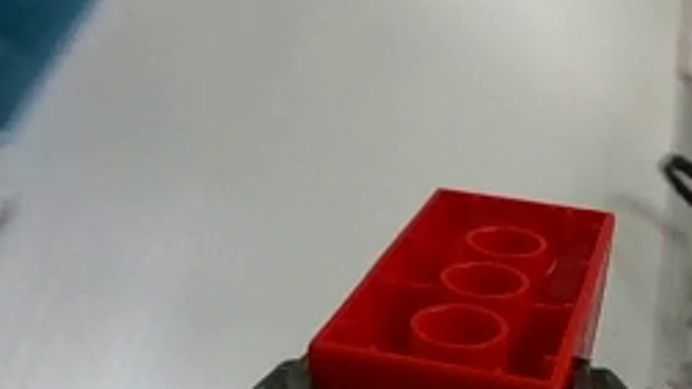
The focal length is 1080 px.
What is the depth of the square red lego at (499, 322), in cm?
15.2
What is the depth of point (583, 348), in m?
0.15
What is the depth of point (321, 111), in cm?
41.8
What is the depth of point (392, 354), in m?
0.15
